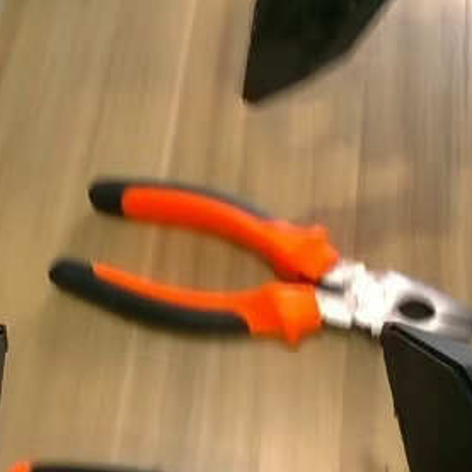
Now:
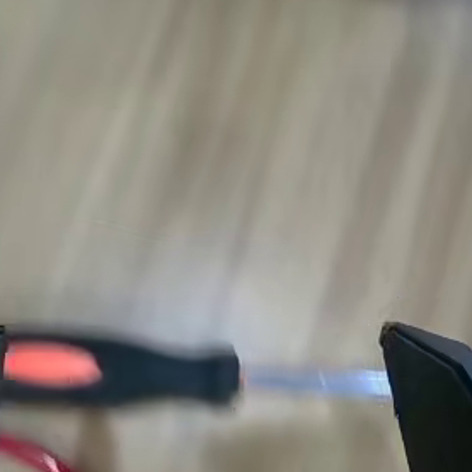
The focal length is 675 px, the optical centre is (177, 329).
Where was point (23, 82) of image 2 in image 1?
[34, 361]
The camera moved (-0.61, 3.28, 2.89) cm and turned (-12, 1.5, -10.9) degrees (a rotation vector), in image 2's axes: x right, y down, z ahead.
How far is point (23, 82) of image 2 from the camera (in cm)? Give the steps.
In image 1: (34, 361)
Lens distortion: small
Without the rotation = (34, 361) rotated by (12, -1.5, 10.9) degrees = (23, 189)
Parallax in y = 189 - 82 = 107 px
Pixels from centre = 189 - 329 = -140 px
Depth = (focal length * move down - pixels from centre * move ahead) / parallax = (675 * 3.28 - (-140) * 2.89) / 107 = (2214 - (-404.6)) / 107 = 2618.6 / 107 = 24.5 cm
